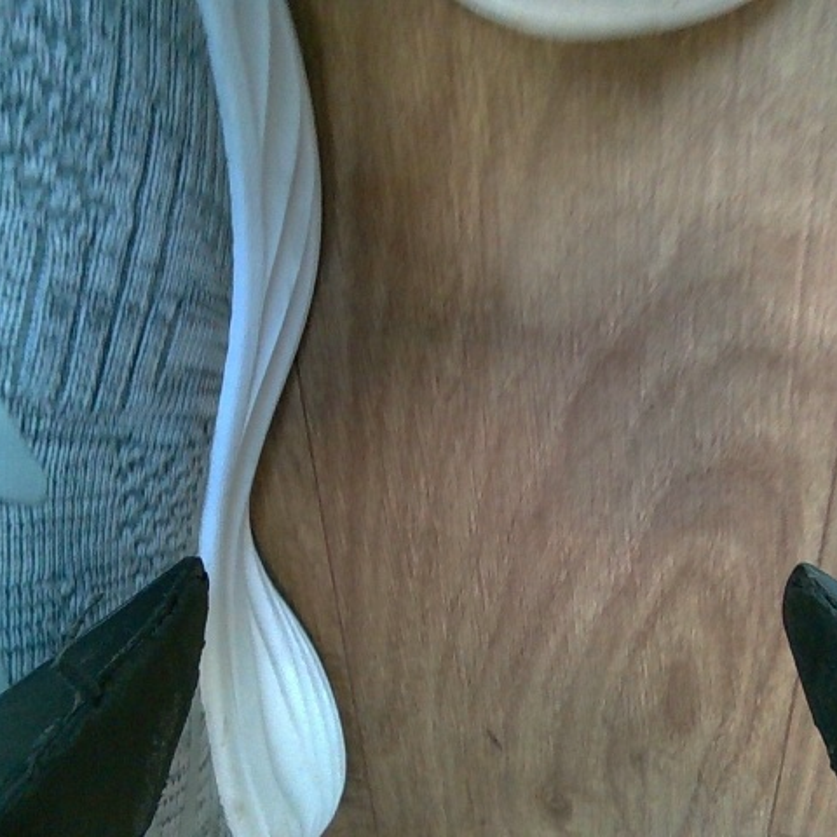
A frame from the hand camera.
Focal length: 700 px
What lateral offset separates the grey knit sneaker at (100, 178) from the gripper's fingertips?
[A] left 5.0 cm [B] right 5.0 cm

[A]

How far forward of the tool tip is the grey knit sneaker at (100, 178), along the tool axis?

1.4 cm

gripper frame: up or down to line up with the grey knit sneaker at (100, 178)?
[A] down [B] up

[B]

